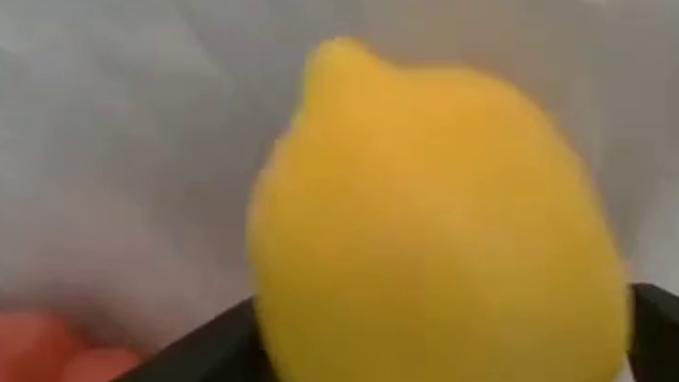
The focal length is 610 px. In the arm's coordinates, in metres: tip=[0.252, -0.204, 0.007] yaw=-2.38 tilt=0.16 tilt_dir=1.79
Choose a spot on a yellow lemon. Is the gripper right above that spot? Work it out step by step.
Yellow lemon: at (441, 275)
Spot straight below the gripper: (460, 312)
Offset right in the image: about -0.004 m
Offset up in the image: about 0.019 m
Image right, in the arm's axes = (cos(yaw), sin(yaw)) = (cos(-2.38), sin(-2.38)) = (-0.724, -0.690)
Image up, in the arm's axes = (-sin(yaw), cos(yaw)) = (0.690, -0.724)
Move = offset right * image right + offset up * image up = -0.004 * (-0.724, -0.690) + 0.019 * (0.690, -0.724) = (0.016, -0.011) m
Target = tip + move = (0.252, -0.204) + (0.016, -0.011) = (0.268, -0.215) m
Distance to move = sqrt(0.016^2 + (-0.011)^2) = 0.019 m
Lined up (within 0.02 m)? 0.019 < 0.02, so yes
